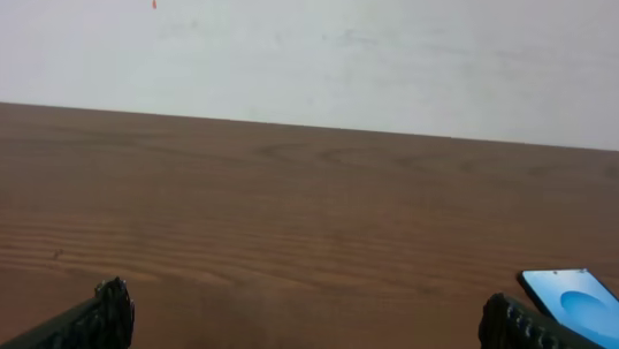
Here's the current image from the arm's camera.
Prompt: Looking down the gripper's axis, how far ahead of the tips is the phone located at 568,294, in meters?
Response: About 0.181 m.

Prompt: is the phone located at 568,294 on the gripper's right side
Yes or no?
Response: yes

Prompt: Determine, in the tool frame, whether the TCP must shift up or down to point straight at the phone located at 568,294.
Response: Down.

